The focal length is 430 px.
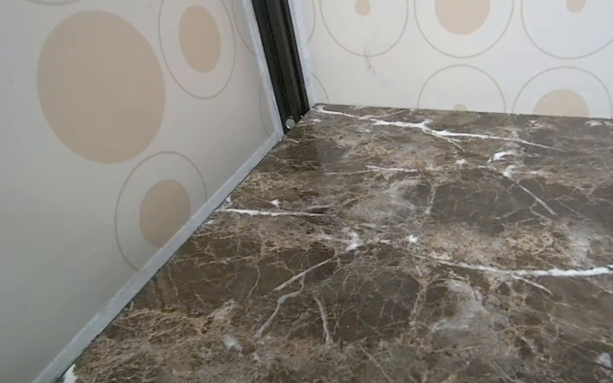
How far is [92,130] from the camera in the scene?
35.5cm

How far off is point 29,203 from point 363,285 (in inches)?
8.81

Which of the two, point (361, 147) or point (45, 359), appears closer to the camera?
point (45, 359)

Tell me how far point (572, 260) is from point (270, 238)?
0.214 m

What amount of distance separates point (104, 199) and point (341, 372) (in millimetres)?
233

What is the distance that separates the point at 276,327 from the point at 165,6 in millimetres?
282

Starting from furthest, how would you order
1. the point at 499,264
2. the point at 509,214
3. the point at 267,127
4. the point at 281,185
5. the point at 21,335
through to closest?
the point at 267,127
the point at 281,185
the point at 21,335
the point at 509,214
the point at 499,264

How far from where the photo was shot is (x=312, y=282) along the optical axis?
28.9cm

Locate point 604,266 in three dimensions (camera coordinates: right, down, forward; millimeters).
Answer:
(189, 45, 239)

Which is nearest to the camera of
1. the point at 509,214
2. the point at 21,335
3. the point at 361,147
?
the point at 509,214

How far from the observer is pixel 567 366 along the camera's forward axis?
20.0cm

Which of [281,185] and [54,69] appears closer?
[54,69]

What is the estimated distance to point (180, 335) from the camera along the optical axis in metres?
0.281

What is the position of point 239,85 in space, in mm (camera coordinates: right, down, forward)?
(-68, -110, 497)

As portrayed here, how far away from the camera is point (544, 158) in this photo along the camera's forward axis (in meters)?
0.341

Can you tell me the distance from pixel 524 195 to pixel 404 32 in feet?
0.782

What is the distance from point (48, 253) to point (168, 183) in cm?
10.9

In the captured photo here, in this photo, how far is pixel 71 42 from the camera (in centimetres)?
33.6

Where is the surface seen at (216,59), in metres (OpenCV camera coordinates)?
(-0.086, -0.126, 0.461)

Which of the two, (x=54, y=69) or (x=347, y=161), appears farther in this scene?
(x=347, y=161)

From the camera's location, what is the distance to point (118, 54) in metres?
0.367

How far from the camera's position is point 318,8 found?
498 mm

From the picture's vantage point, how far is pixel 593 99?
1.323 feet
